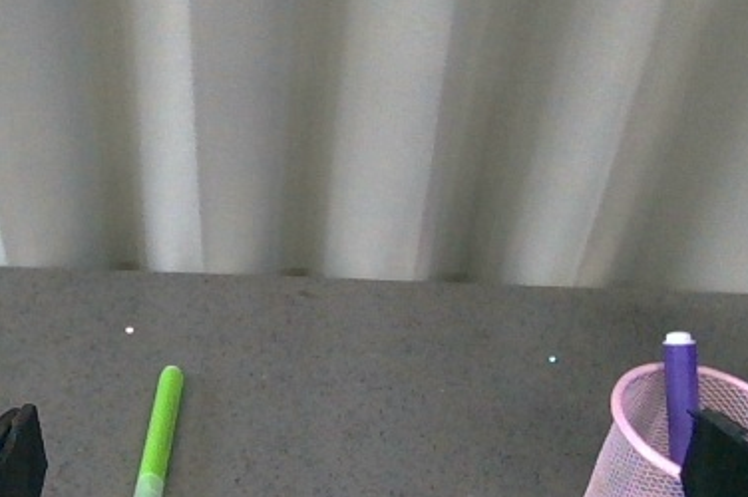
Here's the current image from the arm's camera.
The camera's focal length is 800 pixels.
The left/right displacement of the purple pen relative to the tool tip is 19.3 cm right.
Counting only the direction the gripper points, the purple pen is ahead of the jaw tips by 25.1 cm.
